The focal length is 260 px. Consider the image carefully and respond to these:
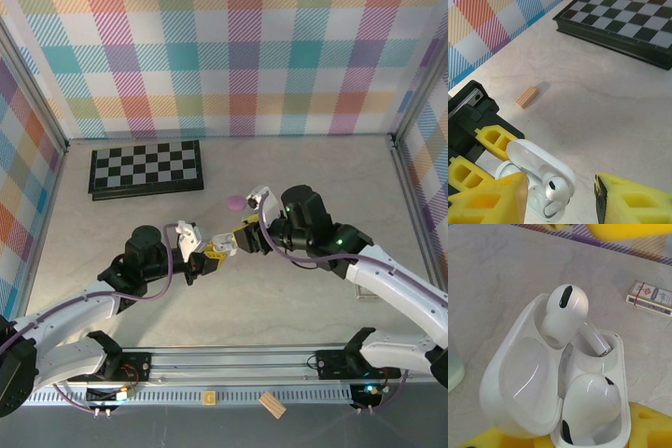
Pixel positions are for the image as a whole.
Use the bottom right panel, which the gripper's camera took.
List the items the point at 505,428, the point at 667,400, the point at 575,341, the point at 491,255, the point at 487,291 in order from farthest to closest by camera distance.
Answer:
the point at 491,255 → the point at 487,291 → the point at 667,400 → the point at 575,341 → the point at 505,428

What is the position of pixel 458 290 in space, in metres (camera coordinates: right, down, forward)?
(-0.180, -0.083, 0.479)

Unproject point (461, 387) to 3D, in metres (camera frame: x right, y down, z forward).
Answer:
(-0.118, 0.061, 0.330)

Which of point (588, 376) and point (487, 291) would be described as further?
point (487, 291)

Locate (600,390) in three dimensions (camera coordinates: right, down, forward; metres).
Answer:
(0.011, 0.015, 0.071)

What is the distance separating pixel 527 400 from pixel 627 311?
0.41 m

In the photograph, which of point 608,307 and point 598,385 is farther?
point 608,307

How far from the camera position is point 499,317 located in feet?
1.40

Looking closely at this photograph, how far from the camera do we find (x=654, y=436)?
0.227ft

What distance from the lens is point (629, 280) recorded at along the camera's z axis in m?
0.53

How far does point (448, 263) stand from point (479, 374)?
30.8 cm

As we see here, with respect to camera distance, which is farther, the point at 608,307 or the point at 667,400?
the point at 608,307

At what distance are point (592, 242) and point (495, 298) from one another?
392 mm

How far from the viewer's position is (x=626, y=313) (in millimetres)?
447

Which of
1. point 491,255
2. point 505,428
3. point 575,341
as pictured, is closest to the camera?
point 505,428

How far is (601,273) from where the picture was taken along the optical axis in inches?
21.53

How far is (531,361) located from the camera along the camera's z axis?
7.2 cm

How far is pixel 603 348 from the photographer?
88 millimetres

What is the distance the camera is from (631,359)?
0.37 meters

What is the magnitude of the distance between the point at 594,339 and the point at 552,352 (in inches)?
0.63

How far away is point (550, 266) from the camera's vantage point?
22.06 inches

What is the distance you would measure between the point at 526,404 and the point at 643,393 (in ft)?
0.96

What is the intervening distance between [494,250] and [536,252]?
0.316 feet
